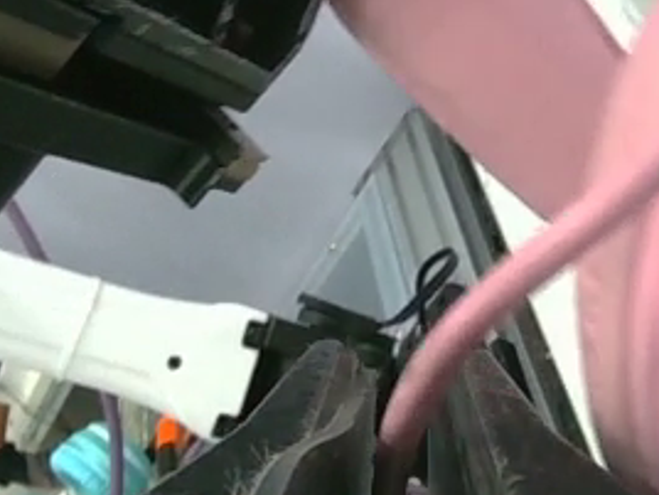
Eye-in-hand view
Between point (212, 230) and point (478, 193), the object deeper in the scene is point (212, 230).
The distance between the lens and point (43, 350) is 0.505 meters.
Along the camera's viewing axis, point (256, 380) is 0.527 meters out.
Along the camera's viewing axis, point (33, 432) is 1.596 meters out.
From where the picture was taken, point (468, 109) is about 0.235 meters away.
